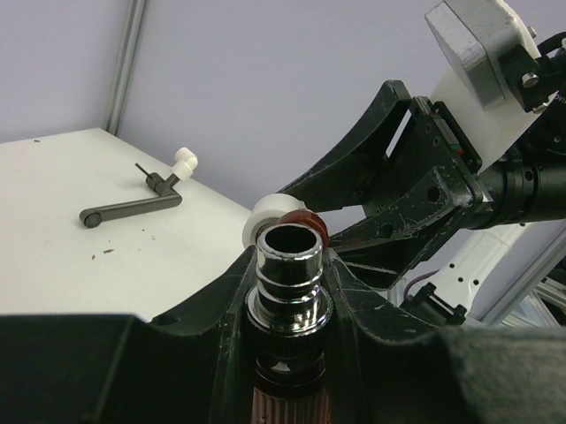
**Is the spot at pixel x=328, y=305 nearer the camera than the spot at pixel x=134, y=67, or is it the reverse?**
The spot at pixel x=328, y=305.

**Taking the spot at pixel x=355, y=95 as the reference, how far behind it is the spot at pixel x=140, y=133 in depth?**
15.5 centimetres.

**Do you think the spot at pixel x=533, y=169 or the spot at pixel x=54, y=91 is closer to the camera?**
The spot at pixel x=533, y=169.

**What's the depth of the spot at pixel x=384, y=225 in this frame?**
18.5 centimetres.

